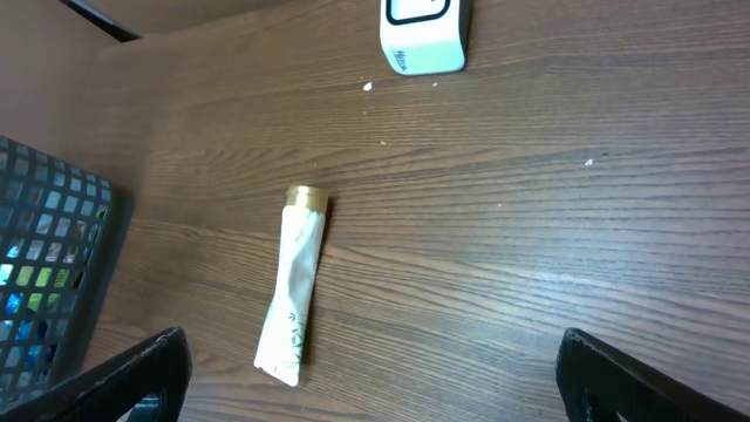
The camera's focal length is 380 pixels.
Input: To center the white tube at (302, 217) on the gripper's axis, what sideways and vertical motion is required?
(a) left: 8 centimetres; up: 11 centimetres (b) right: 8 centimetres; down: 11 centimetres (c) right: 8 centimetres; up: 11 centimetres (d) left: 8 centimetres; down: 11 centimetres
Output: d
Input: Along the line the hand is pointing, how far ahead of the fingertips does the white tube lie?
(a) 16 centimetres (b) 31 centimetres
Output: b
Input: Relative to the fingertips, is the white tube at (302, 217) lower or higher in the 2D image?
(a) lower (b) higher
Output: b
